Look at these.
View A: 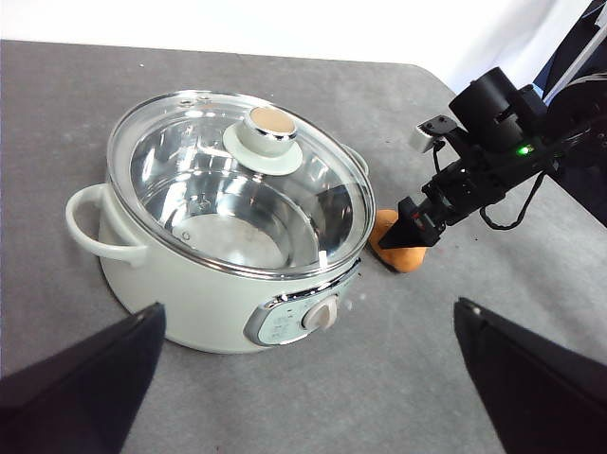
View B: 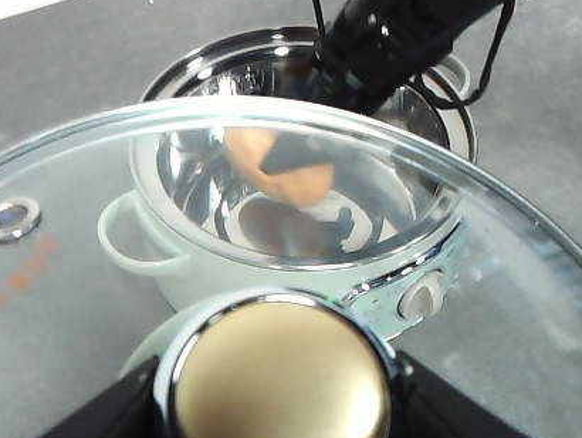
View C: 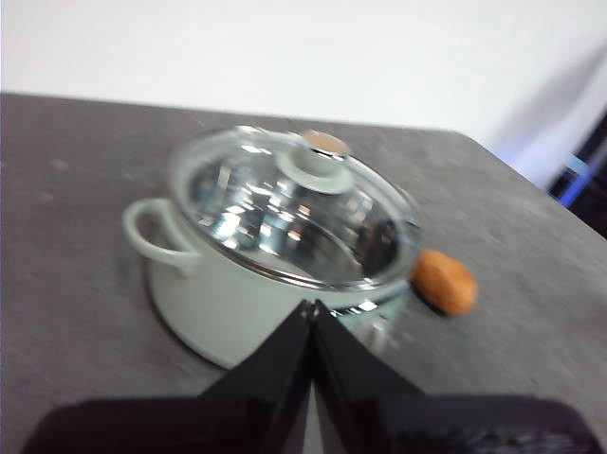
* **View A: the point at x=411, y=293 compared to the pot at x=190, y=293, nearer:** the pot at x=190, y=293
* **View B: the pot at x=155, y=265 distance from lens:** 40.5 centimeters
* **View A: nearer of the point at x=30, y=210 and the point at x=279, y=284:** the point at x=279, y=284
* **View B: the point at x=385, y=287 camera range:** 39.7 centimeters
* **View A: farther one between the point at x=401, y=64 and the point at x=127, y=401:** the point at x=401, y=64
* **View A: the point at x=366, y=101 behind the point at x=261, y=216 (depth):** 39.3 centimeters
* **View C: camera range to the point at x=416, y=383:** 44.3 centimeters
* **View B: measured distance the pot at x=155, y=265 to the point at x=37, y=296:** 16.9 centimeters
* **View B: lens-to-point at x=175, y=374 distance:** 11.0 centimeters
